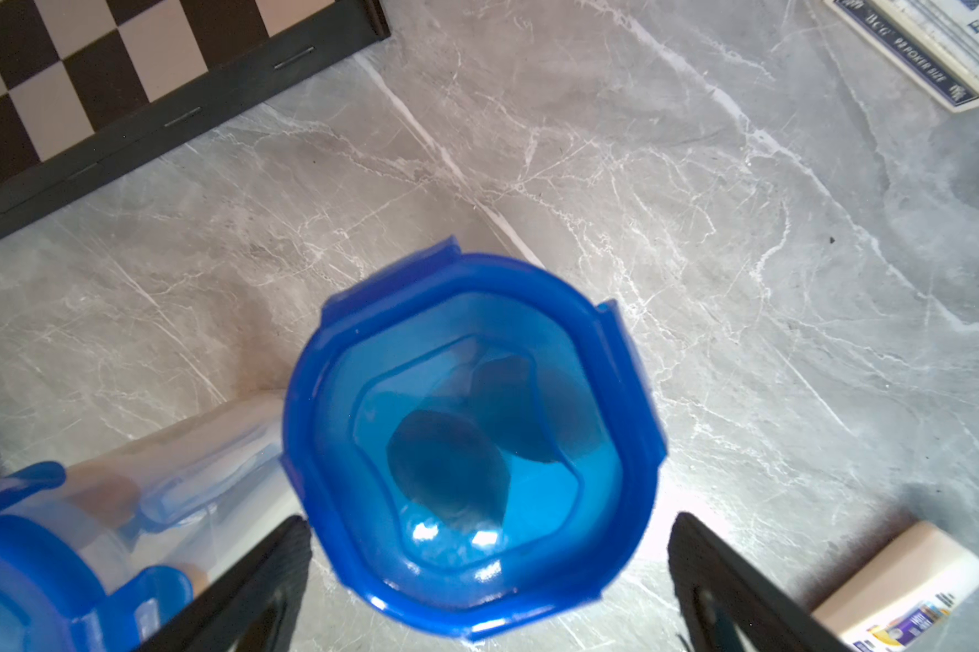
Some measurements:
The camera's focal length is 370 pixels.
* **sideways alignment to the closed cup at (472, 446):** 0.4 cm left
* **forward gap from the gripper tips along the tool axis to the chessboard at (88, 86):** 15.8 cm
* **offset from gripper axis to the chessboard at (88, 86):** 20.6 cm left, 10.5 cm up
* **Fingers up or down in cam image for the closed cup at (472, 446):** Up
